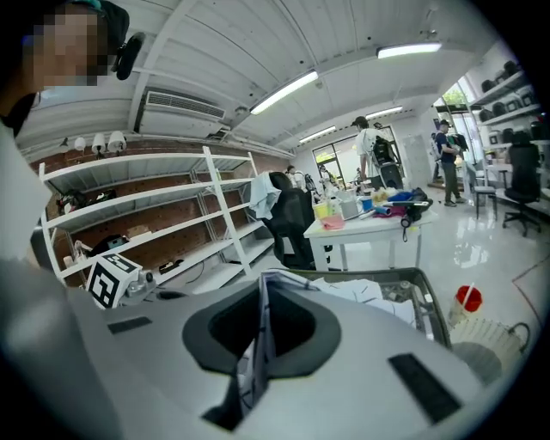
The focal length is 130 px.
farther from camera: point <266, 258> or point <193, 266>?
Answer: Point <266, 258>, I'd say.
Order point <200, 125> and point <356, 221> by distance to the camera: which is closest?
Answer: Point <356, 221>, I think.
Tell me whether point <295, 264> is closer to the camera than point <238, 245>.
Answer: Yes.
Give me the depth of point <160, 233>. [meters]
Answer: Around 1.08 m.
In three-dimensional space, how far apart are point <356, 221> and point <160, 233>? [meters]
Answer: The distance is about 1.59 m.
